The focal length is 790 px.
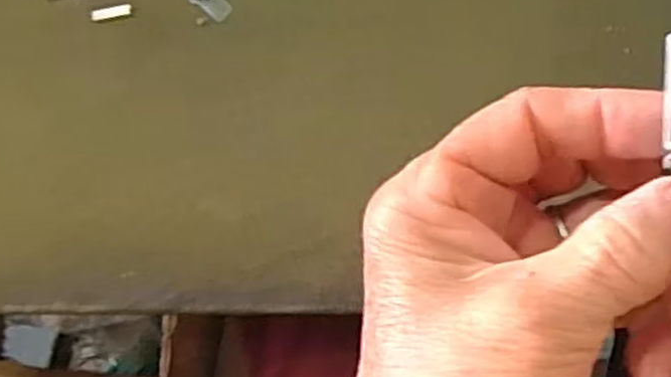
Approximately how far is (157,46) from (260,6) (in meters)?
0.041

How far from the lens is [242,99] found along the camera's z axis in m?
0.296

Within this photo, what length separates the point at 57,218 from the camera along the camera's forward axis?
0.994 feet

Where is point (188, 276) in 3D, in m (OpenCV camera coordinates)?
(-0.052, 0.032, 0.290)

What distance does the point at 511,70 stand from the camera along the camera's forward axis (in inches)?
11.07

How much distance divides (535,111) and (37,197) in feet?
0.643

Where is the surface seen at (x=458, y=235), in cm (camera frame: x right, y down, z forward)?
(2.9, 1.1, 18.4)

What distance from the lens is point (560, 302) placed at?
0.163m

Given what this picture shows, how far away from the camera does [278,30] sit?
0.297m

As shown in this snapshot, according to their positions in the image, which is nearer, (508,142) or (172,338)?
(508,142)

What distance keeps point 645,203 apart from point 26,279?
0.754ft

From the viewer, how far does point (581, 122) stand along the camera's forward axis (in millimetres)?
186

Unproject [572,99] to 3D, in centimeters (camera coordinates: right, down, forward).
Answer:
(5.7, -2.2, 18.7)

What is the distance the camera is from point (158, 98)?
0.982ft

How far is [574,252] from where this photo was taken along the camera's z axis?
0.563 ft

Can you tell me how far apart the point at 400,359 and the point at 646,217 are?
0.211 feet

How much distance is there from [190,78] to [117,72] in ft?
0.093

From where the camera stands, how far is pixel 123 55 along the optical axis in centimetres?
30.6

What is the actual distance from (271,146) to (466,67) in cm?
7.6
